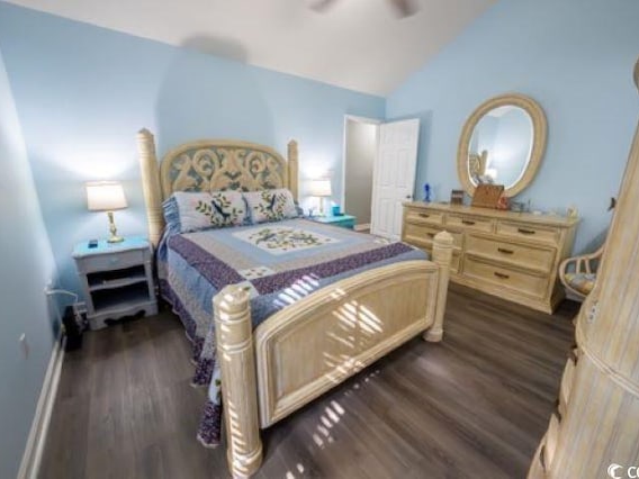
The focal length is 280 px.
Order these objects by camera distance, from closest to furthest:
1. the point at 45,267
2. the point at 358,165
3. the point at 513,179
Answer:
the point at 45,267
the point at 513,179
the point at 358,165

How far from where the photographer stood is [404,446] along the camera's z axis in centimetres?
138

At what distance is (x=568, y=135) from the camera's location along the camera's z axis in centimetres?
280

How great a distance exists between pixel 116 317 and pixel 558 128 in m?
4.50

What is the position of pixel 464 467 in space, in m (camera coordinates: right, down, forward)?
(0.66, 1.04, 1.30)

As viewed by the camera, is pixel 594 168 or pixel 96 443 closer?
pixel 96 443

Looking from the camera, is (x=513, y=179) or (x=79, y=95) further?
(x=513, y=179)

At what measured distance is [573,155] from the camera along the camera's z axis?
280cm

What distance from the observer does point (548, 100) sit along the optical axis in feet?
9.49

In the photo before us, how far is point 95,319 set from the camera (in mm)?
2258

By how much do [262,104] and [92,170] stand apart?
1911mm

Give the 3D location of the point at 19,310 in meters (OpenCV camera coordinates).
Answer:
(-1.57, 0.37, 1.43)

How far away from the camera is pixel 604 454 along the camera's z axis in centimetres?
61

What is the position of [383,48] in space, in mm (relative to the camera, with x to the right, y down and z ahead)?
(764, -2316, 3435)

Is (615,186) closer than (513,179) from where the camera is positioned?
Yes

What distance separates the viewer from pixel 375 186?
475cm

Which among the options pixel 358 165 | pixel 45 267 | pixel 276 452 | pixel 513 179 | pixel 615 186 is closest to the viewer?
pixel 276 452

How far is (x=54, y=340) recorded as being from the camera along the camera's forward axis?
6.41ft

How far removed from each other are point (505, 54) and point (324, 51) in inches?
78.2

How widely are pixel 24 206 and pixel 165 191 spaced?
1.08 m

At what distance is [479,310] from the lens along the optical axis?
2.67 m

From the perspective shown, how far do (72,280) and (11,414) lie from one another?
165 centimetres

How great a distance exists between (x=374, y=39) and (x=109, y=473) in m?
4.21
